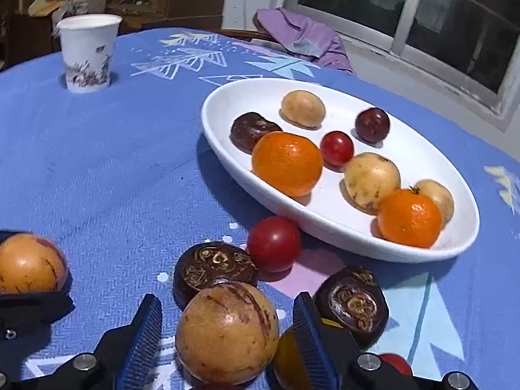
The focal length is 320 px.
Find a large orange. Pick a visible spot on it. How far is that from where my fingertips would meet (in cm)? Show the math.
Where the fingertips would meet: at (231, 308), depth ≈ 12.9 cm
Large orange: at (285, 161), depth ≈ 18.9 cm
Forward = object depth − fingertip depth = 18.9 − 12.9 = 6.0 cm
Right of the fingertips ≈ 3.3 cm
Down from the fingertips ≈ -7.3 cm
Total distance = √(forward² + right² + down²) = √(6.0² + 3.3² + (-7.3)²) = 10.0 cm
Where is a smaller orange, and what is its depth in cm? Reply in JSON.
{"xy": [409, 219], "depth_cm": 17.7}
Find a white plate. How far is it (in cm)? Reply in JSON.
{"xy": [432, 165], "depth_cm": 28.4}
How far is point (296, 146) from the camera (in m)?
0.191
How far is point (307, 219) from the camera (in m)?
0.165
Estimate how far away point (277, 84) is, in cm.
32.3
